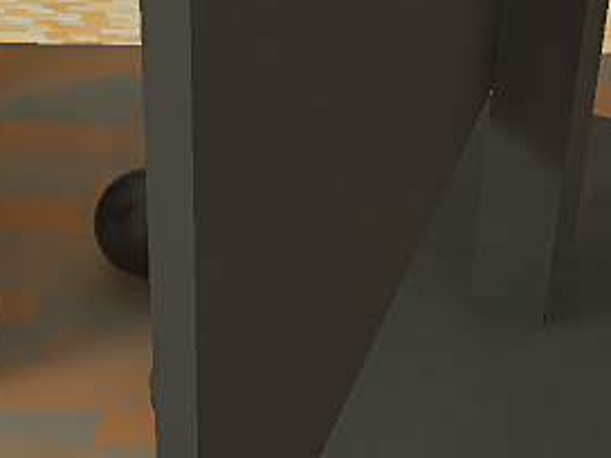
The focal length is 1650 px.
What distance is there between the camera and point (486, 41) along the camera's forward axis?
0.489 metres

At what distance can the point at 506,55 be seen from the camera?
0.500m

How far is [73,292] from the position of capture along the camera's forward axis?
0.582m

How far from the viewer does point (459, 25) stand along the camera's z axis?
44.3 cm
